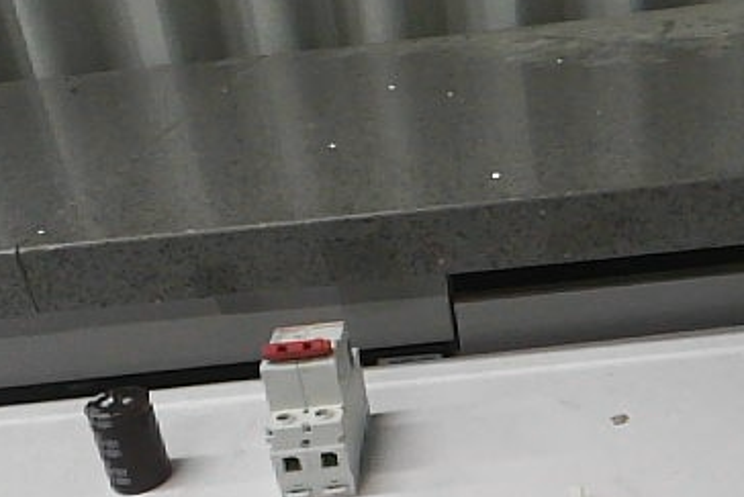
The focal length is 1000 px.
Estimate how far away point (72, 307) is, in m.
0.572
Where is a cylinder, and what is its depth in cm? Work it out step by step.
Pixel: (123, 424)
Opposite edges: (112, 389), (146, 490)
Span in pixels = √((146 - 112)² + (490 - 389)²) = 107 px
Actual span ≈ 5.2 cm
Distance = focal length · actual span / span in pixels = 1000 · 5.2 / 107 = 48.6 cm
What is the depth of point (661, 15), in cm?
103.6
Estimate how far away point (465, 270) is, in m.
0.563
